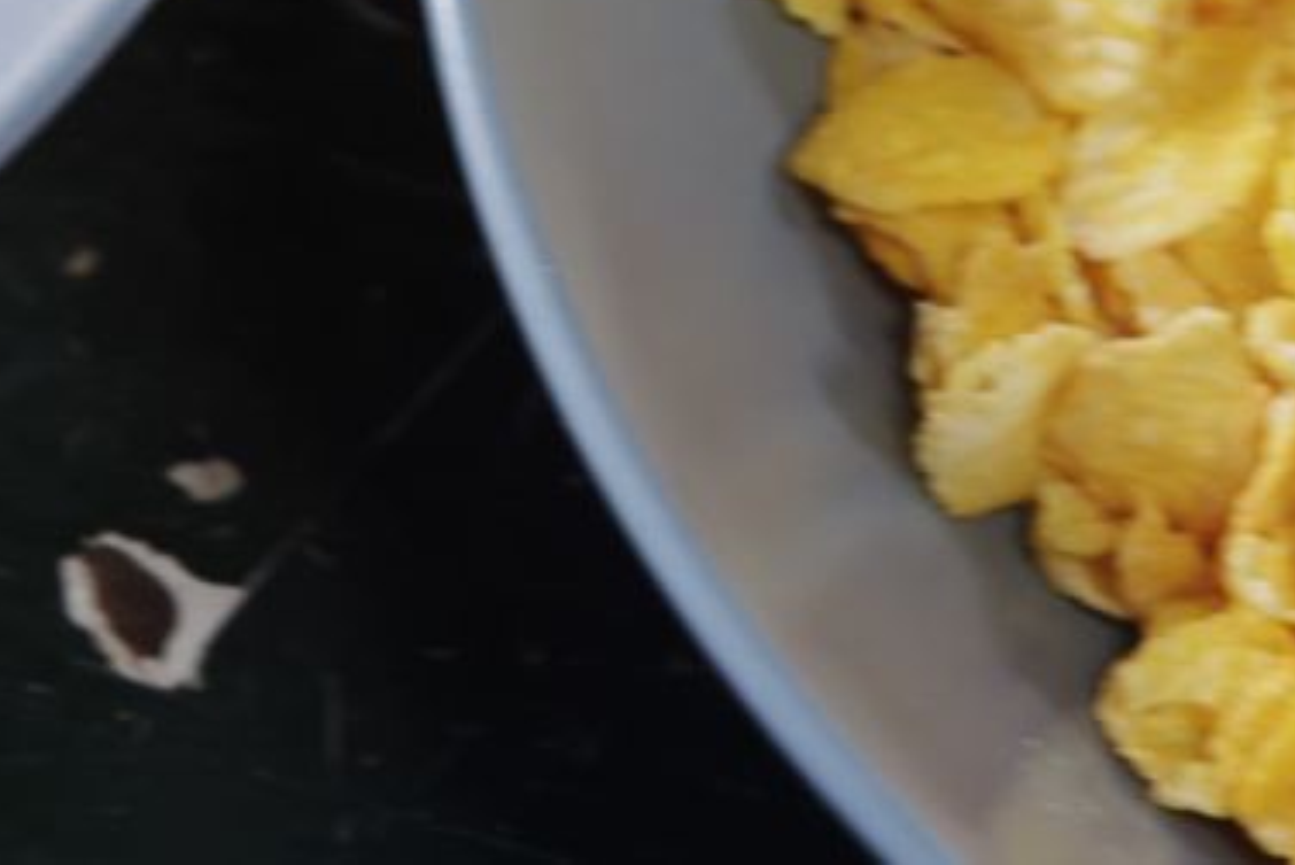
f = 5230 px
The yellow corn flake at <931, 136> and the spot at pixel <601, 222> are 2.2 cm apart.
The distance from the camera to the yellow corn flake at <931, 136> is 31.8 cm.
Looking through the camera, the spot at pixel <807, 208> is about 32.2 cm away.
